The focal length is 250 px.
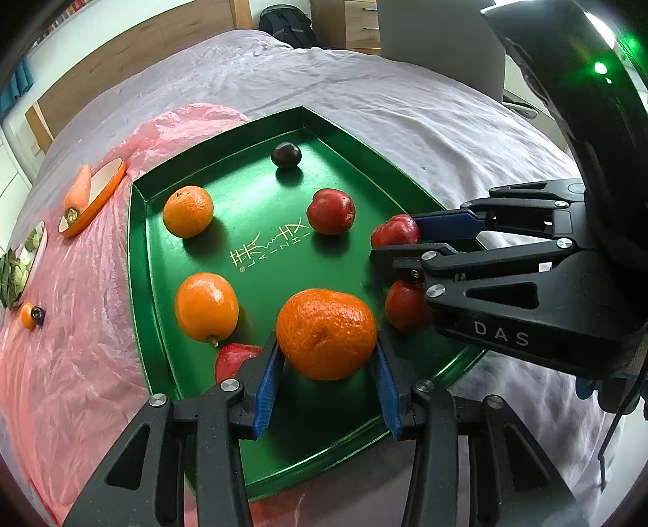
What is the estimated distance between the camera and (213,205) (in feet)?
0.621

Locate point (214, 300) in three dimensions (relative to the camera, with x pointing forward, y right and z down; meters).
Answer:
(0.127, -0.061, 0.015)

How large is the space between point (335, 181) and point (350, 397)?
175 mm

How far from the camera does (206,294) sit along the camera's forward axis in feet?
0.414

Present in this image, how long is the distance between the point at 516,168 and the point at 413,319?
0.830 feet

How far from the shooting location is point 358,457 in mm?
107

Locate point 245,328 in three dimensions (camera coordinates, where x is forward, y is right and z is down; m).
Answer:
(0.149, -0.050, 0.035)

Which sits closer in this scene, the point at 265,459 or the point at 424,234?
the point at 265,459

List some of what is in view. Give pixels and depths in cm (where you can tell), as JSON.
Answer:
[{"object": "carrot", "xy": [79, 189]}, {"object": "large orange", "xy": [326, 333], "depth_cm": 9.2}, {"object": "red apple", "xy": [395, 232], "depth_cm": 14.2}, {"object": "pink plastic sheet", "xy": [81, 324]}, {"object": "green tray", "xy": [227, 134], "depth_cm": 22.8}, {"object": "dark plum", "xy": [286, 155], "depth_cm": 21.0}]

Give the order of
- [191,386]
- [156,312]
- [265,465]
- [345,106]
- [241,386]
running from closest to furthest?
[241,386], [265,465], [191,386], [156,312], [345,106]

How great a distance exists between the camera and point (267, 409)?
0.077 meters

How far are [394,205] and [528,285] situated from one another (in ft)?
0.488

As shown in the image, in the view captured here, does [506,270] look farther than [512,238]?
No

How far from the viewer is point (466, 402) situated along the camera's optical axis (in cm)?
6.7

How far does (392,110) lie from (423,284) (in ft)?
0.934

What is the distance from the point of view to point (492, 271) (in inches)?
3.09

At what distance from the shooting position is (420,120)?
260 mm

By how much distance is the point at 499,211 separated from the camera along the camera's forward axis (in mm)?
112
